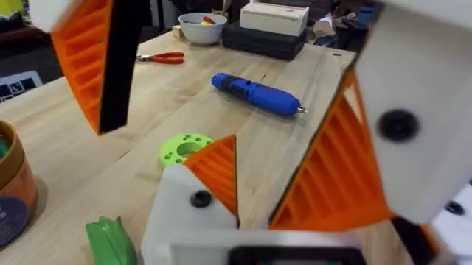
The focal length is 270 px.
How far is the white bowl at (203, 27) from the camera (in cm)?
82.9
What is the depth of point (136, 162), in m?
0.412
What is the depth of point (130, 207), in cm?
34.4
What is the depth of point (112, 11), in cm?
13.4
